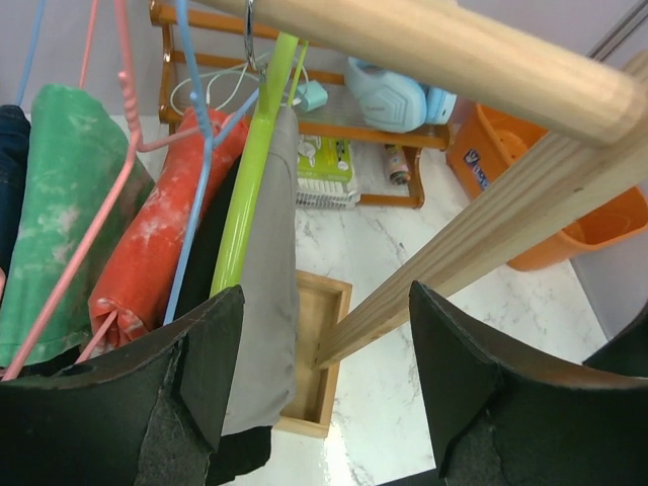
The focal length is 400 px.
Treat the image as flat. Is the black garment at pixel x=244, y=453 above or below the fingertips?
below
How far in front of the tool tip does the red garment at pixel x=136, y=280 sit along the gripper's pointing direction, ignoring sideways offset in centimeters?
7.0
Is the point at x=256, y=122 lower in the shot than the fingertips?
no
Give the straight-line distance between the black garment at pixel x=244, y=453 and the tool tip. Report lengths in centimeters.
32.5
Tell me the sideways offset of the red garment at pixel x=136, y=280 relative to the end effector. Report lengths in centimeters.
left: 12.9
